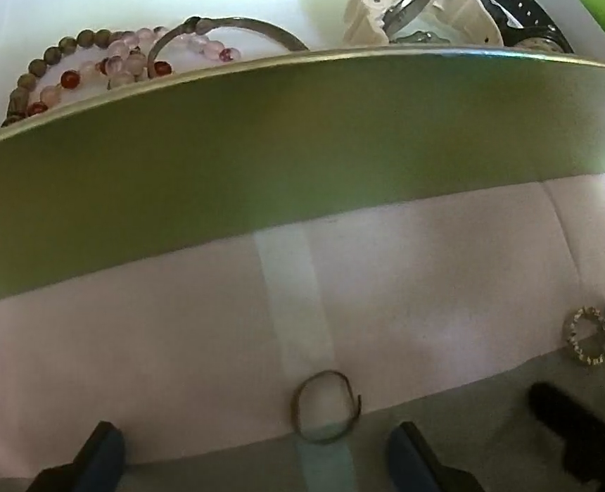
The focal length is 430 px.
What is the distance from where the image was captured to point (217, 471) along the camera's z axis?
0.106 meters

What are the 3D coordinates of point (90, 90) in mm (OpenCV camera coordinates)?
(-78, -62, 144)

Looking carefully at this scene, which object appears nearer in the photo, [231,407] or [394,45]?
[394,45]

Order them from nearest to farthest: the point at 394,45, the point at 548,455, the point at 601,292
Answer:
the point at 394,45, the point at 548,455, the point at 601,292

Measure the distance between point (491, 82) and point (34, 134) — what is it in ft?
0.294

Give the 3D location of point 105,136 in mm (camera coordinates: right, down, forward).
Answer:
(-33, -20, 68)

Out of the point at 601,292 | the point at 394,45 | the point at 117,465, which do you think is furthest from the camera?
the point at 601,292

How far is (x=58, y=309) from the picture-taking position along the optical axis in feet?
0.383

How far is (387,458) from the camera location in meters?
0.112

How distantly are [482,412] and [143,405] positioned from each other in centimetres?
10.3

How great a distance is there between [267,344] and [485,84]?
89 millimetres

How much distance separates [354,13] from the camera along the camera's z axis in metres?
0.145

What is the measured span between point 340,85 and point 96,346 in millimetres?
97

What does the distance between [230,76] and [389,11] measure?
0.103 metres

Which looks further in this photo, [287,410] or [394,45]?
[287,410]

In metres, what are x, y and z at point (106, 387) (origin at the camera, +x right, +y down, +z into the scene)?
(-0.056, 0.040, 0.110)

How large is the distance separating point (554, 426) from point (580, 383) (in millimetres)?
25

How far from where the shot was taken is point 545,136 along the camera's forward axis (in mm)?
117

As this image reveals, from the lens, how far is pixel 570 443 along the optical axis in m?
0.102

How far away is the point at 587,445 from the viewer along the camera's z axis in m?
0.097

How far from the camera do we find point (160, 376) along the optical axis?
4.48 inches

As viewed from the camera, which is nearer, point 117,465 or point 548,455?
point 117,465

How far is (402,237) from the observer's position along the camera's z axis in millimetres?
138
